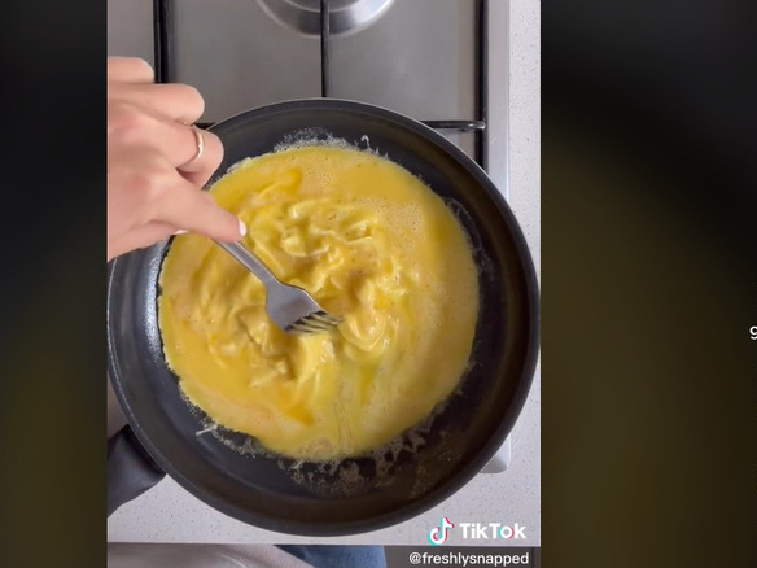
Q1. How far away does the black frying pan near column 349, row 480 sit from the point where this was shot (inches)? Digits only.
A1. 26.2

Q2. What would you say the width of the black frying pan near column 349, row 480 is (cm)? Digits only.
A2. 27.9

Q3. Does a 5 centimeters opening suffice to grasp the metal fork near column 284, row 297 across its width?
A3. yes

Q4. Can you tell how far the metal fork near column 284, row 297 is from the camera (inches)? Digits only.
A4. 26.1

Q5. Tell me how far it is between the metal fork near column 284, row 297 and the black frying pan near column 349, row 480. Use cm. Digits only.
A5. 12.6

